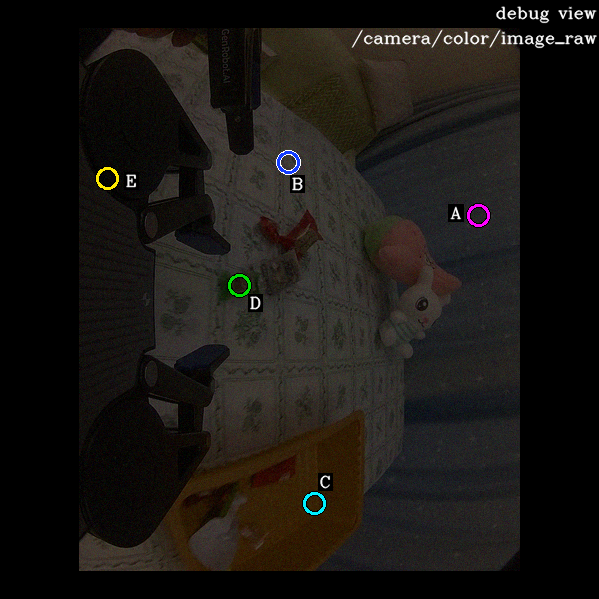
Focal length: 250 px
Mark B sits 38 cm from the camera.
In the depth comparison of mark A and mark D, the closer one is mark D.
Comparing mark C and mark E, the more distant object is mark C.
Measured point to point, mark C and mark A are 98 cm apart.
